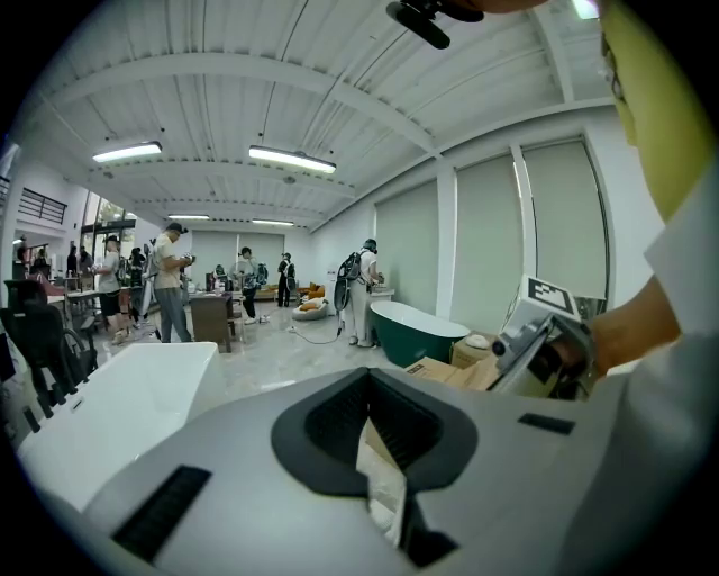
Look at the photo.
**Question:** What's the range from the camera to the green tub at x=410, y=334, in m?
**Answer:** about 1.699 m

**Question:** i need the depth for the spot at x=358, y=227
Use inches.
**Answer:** about 144.0 in

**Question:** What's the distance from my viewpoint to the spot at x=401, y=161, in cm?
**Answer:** about 225.1 cm

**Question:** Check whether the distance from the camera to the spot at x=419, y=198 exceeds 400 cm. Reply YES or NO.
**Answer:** NO

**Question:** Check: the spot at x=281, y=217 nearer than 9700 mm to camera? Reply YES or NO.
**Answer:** YES

